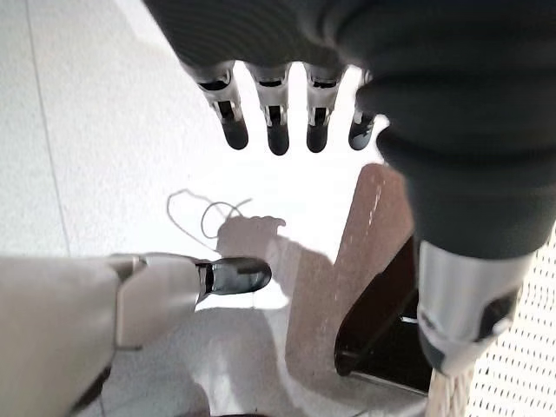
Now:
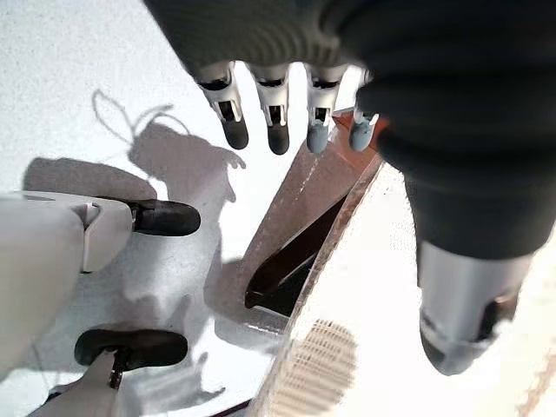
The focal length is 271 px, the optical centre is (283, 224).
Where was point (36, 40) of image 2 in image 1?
[111, 136]
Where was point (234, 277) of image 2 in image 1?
[317, 337]
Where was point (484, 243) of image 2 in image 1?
on the gripper
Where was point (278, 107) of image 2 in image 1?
on the gripper
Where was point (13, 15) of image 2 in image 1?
[90, 120]
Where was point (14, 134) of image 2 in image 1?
[94, 219]
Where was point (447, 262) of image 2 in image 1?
on the gripper
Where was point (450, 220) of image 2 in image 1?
on the gripper
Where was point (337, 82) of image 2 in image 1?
on the gripper
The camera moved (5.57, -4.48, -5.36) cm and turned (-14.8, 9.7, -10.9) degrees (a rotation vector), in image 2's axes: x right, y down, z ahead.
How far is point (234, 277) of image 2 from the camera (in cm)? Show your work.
Same point in image 1: (317, 337)
Lens distortion: small
Corrected for the turn = (317, 337) rotated by (14.8, -9.7, 10.9) degrees = (256, 261)
Disparity in x = 256 - 234 = 22 px
Pixels from centre = 256 - 283 = -27 px
Depth = (focal length * move right - pixels from centre * move ahead) / disparity = (271 * 5.57 - (-27) * (-5.36)) / 22 = (1509.47 - 144.72) / 22 = 1364.75 / 22 = 62.0 cm
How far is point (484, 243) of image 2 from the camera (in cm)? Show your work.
Same point in image 1: it moves with the camera, so can't triangulate
Depth: about 6.3 cm
